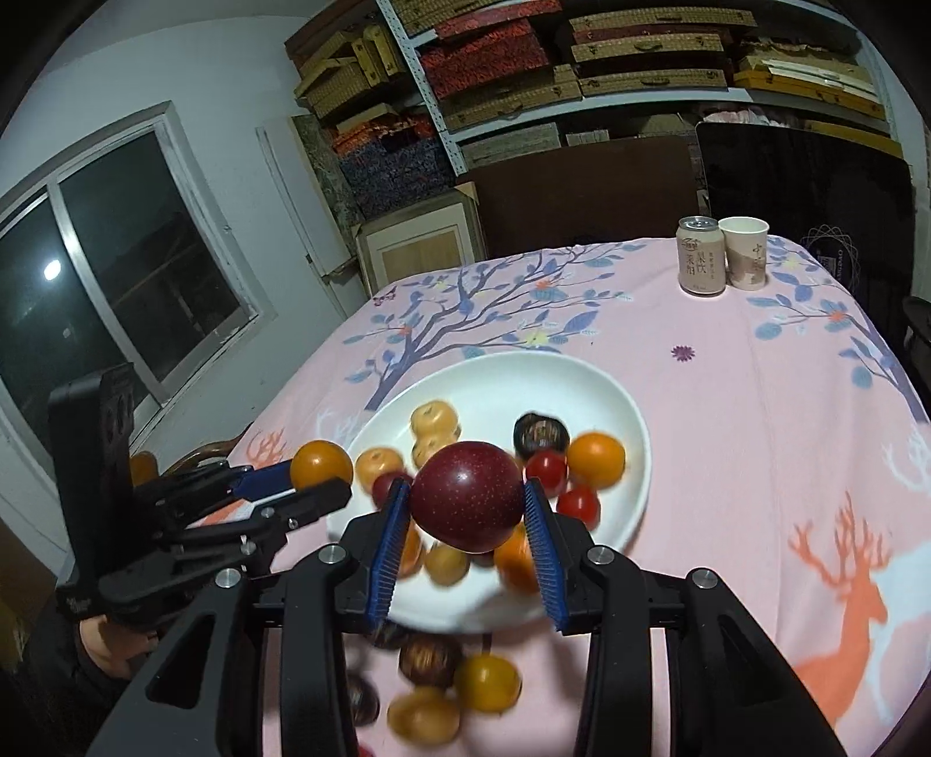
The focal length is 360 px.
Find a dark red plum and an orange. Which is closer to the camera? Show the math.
Dark red plum: at (468, 503), depth ≈ 10.6 cm
Orange: at (322, 464), depth ≈ 17.9 cm
Comparison: 10.6 < 17.9
Answer: dark red plum
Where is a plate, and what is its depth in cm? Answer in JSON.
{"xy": [523, 379], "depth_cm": 33.7}
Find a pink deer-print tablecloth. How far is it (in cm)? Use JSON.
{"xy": [756, 407], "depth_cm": 23.0}
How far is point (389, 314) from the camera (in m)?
0.64
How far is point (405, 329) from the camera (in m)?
0.56
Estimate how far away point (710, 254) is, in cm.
33.0
